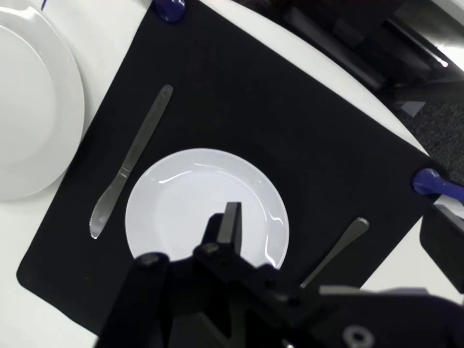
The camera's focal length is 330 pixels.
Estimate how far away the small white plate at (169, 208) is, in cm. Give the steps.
Real size ≈ 18.2 cm
Edge pixels: (128, 200), (286, 211)
Apparent size = √((286 − 128)² + (211 − 200)²) = 158 px
Distance from the camera = focal length × real size / apparent size = 330 × 18.2 / 158 = 38.0 cm
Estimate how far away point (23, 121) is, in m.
0.388
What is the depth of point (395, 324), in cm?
7.6
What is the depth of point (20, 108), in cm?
38.5
